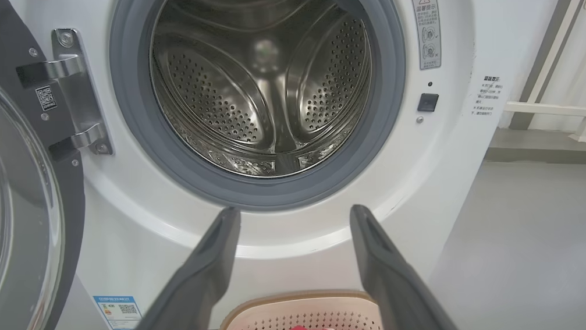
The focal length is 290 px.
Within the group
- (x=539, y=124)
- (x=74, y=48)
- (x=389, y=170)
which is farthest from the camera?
(x=539, y=124)

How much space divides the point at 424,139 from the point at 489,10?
0.486ft

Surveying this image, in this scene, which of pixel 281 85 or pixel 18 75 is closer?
pixel 18 75

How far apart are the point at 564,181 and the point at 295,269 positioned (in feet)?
3.840

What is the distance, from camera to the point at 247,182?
407 millimetres

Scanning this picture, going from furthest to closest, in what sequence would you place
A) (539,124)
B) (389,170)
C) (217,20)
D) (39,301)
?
(539,124)
(217,20)
(389,170)
(39,301)

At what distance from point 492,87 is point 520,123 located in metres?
1.463

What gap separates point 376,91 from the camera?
329 millimetres

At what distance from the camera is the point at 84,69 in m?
0.278

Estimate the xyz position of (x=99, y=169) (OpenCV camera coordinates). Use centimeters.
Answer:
(-23.2, 0.6, 33.8)

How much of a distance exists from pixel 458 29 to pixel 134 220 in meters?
0.433

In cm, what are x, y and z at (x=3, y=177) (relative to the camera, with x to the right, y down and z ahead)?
(-21.3, 0.9, 20.2)

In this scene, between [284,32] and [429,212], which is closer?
[429,212]

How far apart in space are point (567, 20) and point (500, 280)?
116.5 cm

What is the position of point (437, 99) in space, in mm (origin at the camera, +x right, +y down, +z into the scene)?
(169, -76, 329)

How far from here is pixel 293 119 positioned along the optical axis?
2.216 feet

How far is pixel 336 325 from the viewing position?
464 millimetres

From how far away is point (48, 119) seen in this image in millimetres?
249

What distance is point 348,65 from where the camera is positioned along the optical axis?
0.576 m

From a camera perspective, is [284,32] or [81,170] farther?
[284,32]

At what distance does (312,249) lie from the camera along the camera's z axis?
16.25 inches

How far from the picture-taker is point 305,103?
63.8 centimetres

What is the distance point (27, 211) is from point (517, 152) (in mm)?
1509
